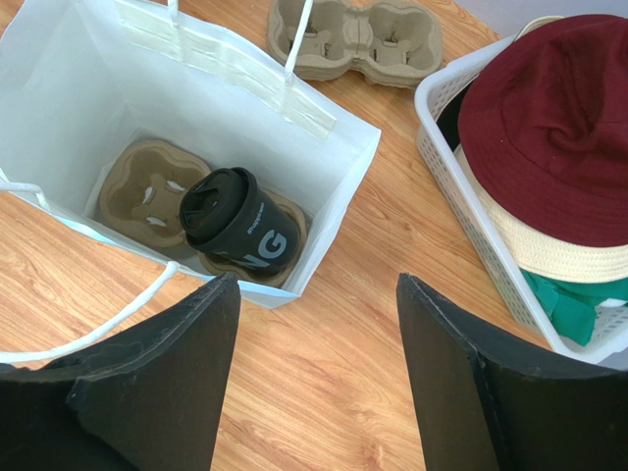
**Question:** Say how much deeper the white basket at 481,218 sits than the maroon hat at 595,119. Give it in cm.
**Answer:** Roughly 8.0 cm farther from the camera.

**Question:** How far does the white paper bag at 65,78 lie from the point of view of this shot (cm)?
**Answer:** The camera is 29.3 cm from the white paper bag at 65,78.

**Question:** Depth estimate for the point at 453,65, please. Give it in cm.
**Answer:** 46.2 cm.

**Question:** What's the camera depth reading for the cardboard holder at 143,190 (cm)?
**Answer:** Close to 47.9 cm.

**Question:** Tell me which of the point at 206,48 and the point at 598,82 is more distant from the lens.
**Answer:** It would be the point at 598,82.

